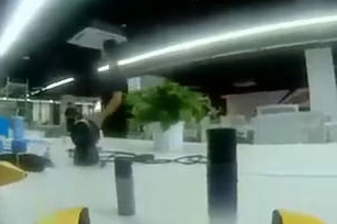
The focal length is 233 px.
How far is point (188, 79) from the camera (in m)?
5.425
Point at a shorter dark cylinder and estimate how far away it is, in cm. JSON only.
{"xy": [124, 184], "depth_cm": 28.8}
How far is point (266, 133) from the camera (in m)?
1.461
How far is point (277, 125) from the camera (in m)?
1.410
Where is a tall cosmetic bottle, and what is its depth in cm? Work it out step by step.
Position in the image: (223, 184)
Edge pixels: (207, 184), (236, 184)
Size in the image = 236 - 207 = 29 px
True size ≈ 2.9 cm
Distance from the camera = focal length * true size / size in the image = 233 * 2.9 / 29 = 23.3 cm
